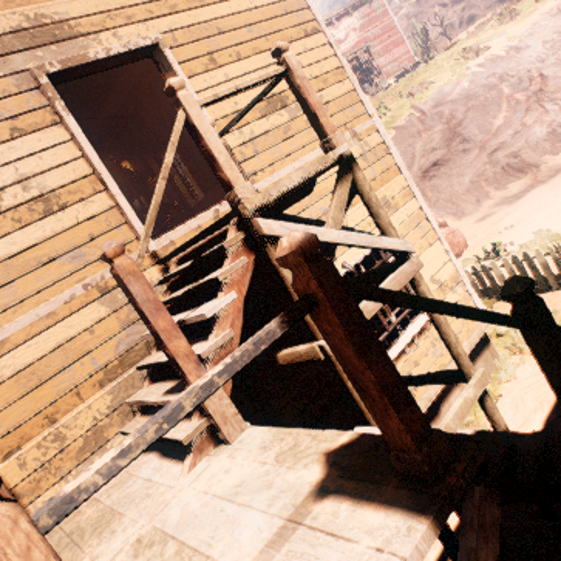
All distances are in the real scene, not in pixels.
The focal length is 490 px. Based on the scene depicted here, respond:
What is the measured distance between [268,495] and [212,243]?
3418mm

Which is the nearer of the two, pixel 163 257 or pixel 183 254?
pixel 183 254

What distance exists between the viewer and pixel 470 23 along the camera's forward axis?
4919 centimetres

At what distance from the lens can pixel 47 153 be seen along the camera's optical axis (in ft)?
17.3

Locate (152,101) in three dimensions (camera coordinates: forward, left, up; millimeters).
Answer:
(12303, 3212, 4490)

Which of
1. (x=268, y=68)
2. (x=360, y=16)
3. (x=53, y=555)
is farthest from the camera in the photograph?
(x=360, y=16)

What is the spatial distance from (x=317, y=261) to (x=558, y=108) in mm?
23691

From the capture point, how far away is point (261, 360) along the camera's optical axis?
5070 mm

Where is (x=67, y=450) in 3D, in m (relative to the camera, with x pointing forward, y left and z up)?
(4.80, 2.08, -1.65)

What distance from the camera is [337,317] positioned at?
6.46 ft

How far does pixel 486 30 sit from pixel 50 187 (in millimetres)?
30450

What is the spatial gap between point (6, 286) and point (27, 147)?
4.94 ft

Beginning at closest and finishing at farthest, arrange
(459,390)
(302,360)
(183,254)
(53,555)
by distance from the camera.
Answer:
(53,555) → (302,360) → (183,254) → (459,390)

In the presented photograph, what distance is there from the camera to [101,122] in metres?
13.1

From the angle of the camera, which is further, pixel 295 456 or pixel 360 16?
pixel 360 16

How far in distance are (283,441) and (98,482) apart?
1.93 m

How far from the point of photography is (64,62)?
17.9 feet

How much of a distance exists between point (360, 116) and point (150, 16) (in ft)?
11.9

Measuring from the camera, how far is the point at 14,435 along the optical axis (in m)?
4.58

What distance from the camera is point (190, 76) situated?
6512mm

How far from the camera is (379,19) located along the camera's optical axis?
3851 centimetres

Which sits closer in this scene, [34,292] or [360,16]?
[34,292]

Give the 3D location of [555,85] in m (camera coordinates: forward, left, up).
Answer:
(21.69, -11.96, 8.50)
